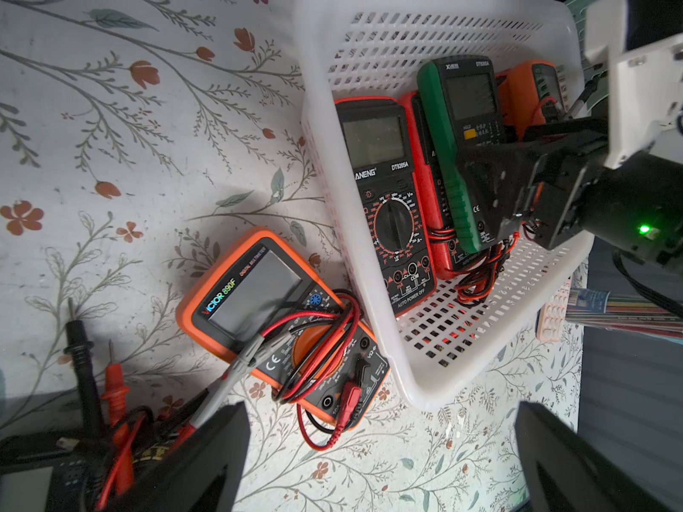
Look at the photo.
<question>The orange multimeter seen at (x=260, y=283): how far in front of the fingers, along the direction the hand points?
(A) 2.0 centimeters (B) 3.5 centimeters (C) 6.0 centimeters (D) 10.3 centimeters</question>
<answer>(D)</answer>
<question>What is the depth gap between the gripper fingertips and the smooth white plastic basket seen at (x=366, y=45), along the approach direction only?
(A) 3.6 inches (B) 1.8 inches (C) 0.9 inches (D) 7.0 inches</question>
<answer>(D)</answer>
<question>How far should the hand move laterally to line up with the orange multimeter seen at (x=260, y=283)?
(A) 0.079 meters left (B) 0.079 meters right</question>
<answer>(A)</answer>
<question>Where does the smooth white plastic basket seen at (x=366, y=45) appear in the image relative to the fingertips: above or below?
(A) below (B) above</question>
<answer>(B)</answer>
